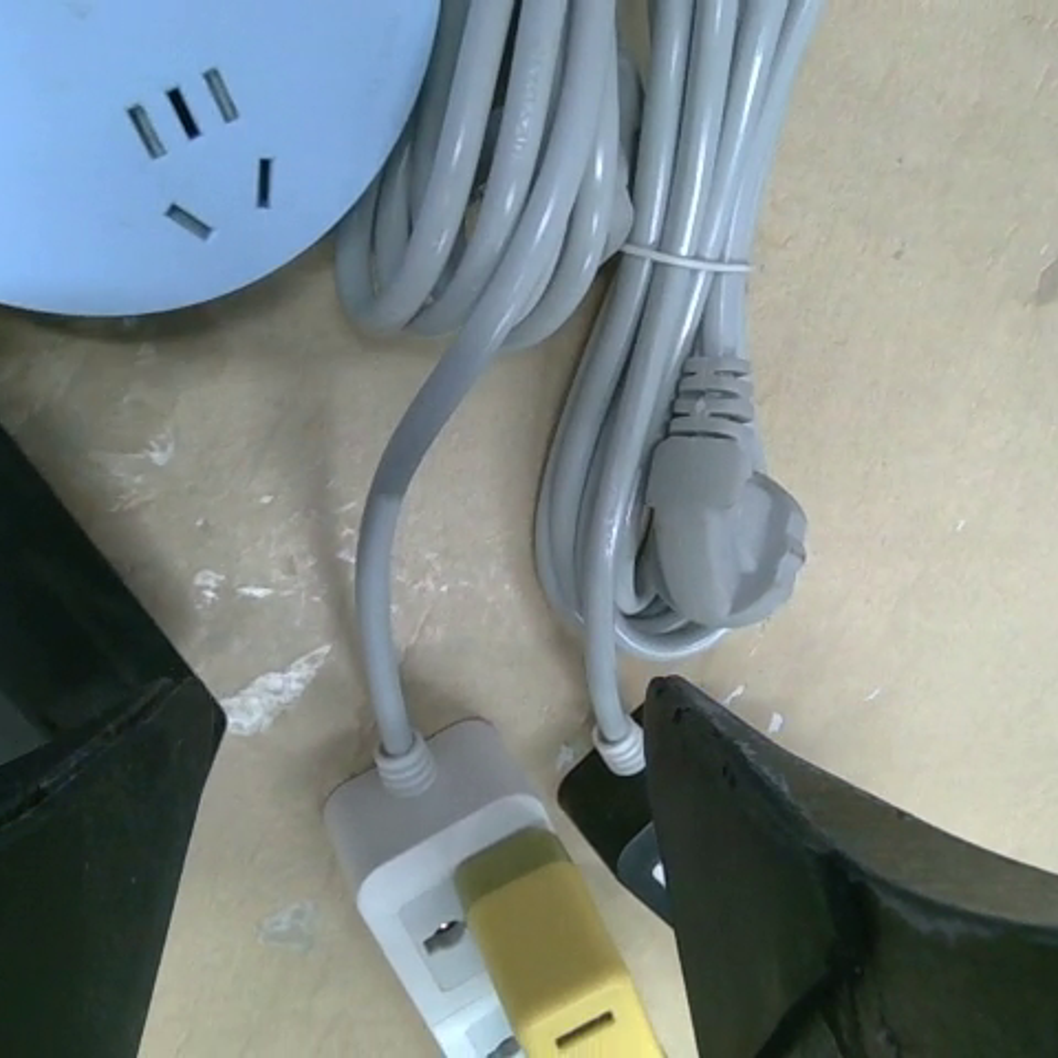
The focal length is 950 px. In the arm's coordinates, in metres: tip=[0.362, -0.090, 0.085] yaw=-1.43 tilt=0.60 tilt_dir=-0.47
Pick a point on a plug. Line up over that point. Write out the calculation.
Plug: pixel (552, 957)
Where the gripper would land: (346, 588)
Error right in the picture ≈ 0.029 m
Error up in the picture ≈ -0.070 m
Picture right, in the arm's axes = (cos(yaw), sin(yaw)) = (cos(-1.43), sin(-1.43)) = (0.140, -0.990)
Picture up, in the arm's axes = (-sin(yaw), cos(yaw)) = (0.990, 0.140)
Move = error right × picture right + error up × picture up = 0.029 × (0.140, -0.990) + (-0.070) × (0.990, 0.140) = (-0.065, -0.039) m
Target = tip + move = (0.362, -0.090) + (-0.065, -0.039) = (0.297, -0.129) m
Distance to move = √((-0.065)² + (-0.039)²) = 0.076 m
Lined up already (within 0.02 m)? 0.076 ≥ 0.02, so no
